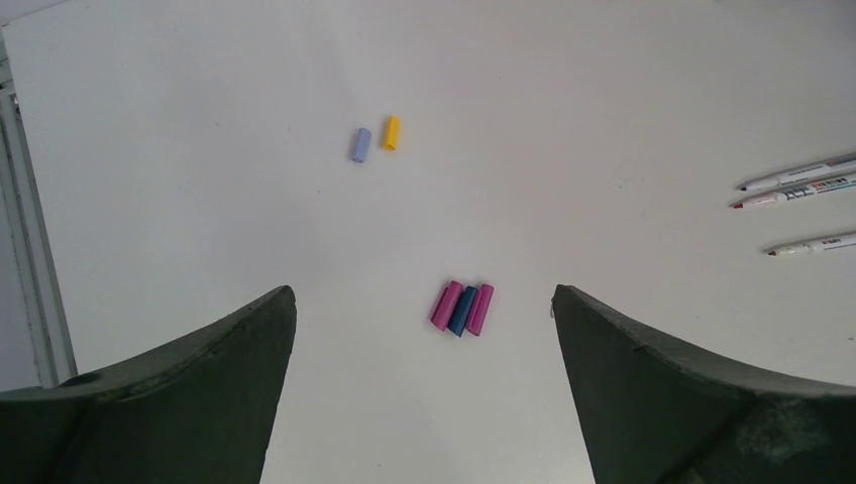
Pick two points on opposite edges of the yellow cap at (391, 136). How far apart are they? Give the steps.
Real span ~ 3.2 cm
Edges: (389, 149), (395, 117)
Apparent span = sqrt((395 - 389)**2 + (149 - 117)**2) = 33 px
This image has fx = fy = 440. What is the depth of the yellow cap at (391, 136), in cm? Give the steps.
Distance from the camera = focal length * real span / apparent span = 440 * 3.2 / 33 = 42.7 cm
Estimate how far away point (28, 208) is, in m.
0.412
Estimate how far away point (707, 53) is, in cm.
42.0
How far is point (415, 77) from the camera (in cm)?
42.5
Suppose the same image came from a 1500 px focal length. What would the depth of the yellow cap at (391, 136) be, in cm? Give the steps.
Distance from the camera = focal length * real span / apparent span = 1500 * 3.2 / 33 = 145.5 cm
